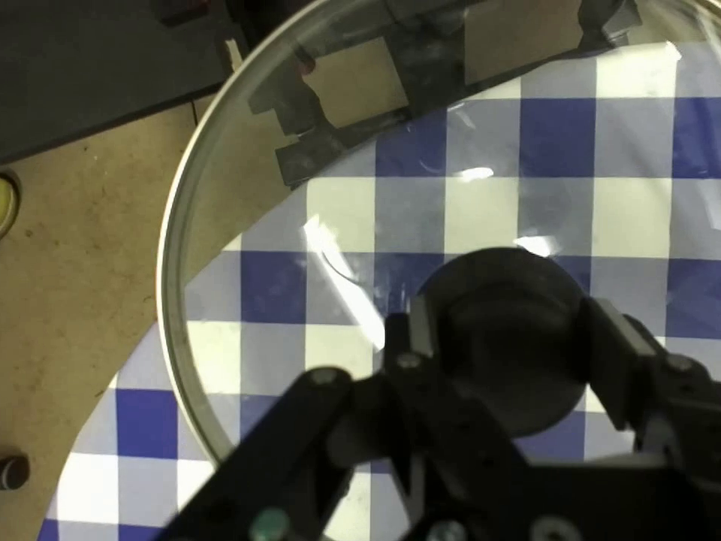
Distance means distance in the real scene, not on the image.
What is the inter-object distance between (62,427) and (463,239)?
45.78 inches

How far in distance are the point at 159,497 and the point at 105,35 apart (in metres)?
0.283

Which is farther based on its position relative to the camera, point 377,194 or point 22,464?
point 22,464

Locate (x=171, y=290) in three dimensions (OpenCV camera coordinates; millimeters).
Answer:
(-69, 7, 210)

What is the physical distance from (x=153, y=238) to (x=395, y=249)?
3.009 ft

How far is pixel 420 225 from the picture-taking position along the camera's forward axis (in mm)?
313

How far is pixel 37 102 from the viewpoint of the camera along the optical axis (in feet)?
1.151

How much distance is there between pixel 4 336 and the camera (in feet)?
3.948

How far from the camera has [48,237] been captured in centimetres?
117.1

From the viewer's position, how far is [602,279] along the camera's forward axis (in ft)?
0.965

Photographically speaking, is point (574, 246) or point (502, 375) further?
point (574, 246)

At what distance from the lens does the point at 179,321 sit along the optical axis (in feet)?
0.709

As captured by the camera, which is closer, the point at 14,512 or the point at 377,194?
the point at 377,194

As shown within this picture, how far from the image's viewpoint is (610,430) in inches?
11.71

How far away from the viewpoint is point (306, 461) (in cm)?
9.7

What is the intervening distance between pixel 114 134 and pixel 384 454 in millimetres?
1166

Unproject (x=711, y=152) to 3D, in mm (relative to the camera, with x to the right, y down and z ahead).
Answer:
(187, -63, 280)
